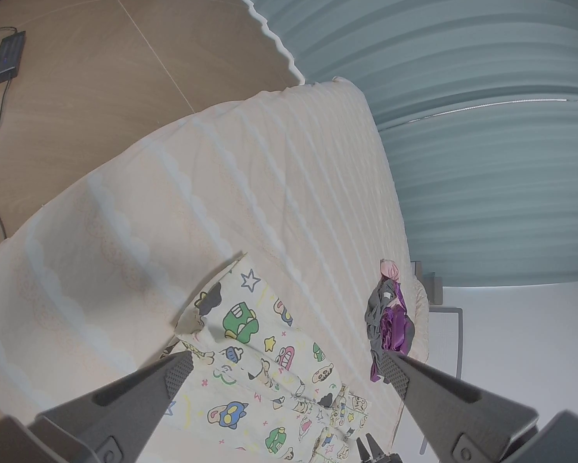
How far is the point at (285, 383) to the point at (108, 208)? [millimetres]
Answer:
About 278 millimetres.
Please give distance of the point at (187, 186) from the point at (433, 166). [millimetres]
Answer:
About 1615 millimetres.
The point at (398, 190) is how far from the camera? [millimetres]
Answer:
About 1492 millimetres.
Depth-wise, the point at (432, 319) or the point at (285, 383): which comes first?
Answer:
The point at (285, 383).
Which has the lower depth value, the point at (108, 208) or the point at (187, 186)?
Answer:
The point at (108, 208).
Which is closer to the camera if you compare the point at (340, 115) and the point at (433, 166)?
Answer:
The point at (340, 115).
